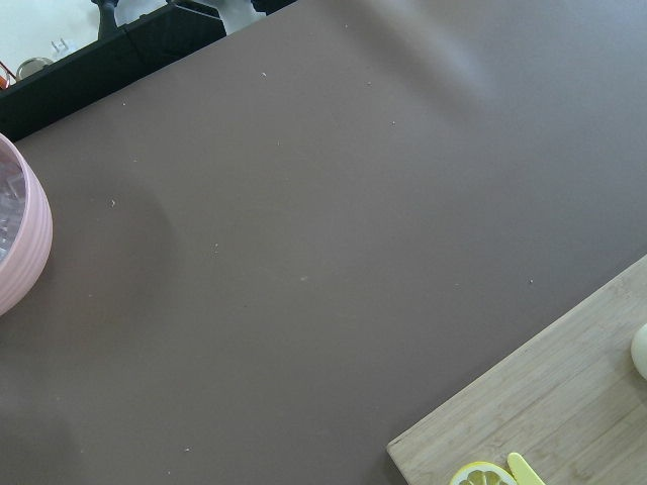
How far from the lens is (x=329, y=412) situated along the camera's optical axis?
0.399 m

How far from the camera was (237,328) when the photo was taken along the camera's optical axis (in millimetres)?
430

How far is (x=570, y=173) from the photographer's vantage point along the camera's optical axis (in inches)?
18.49

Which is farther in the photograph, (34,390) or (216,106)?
(216,106)

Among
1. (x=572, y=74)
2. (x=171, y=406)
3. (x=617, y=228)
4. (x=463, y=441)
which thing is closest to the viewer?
(x=463, y=441)

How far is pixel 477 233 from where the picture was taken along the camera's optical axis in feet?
1.480

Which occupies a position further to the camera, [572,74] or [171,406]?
[572,74]

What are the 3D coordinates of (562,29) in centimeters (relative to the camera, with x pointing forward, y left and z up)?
(53.6, -27.3, 24.7)

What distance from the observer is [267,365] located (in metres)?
0.416

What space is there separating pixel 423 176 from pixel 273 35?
0.252 metres

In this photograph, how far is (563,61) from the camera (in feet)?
1.707

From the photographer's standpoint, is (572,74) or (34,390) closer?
(34,390)

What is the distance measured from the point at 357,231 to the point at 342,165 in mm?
77

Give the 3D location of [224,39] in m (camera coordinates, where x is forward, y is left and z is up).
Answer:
(0.559, 0.118, 0.244)

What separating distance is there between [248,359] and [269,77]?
31.4 cm

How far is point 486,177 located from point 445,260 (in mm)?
100

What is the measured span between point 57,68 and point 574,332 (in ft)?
1.873

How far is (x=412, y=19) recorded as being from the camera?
554 mm

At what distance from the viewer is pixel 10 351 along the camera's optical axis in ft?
1.424

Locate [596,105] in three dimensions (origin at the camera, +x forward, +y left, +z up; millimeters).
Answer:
(497, -289, 148)

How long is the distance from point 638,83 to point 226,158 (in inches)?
17.69

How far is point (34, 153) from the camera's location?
51.5 cm

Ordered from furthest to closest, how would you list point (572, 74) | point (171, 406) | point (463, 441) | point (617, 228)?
1. point (572, 74)
2. point (617, 228)
3. point (171, 406)
4. point (463, 441)
